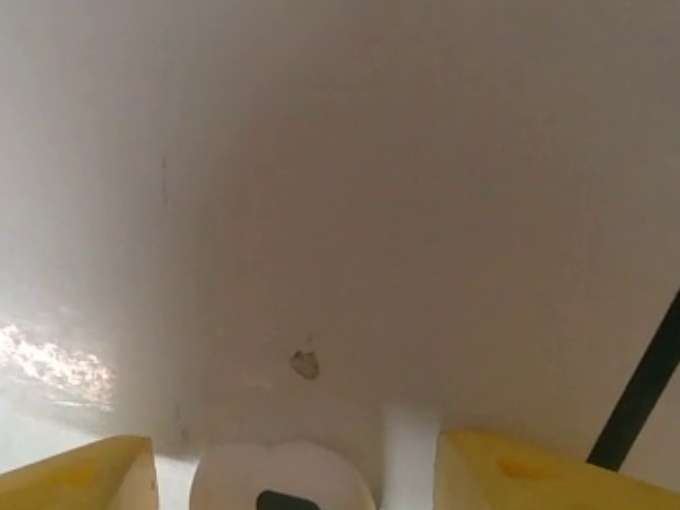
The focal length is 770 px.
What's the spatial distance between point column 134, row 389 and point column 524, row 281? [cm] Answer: 5.1
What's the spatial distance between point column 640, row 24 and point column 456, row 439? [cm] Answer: 4.8
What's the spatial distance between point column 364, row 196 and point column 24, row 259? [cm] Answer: 4.4
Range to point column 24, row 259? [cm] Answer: 9.4
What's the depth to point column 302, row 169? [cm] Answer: 8.6
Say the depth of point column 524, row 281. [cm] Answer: 8.9
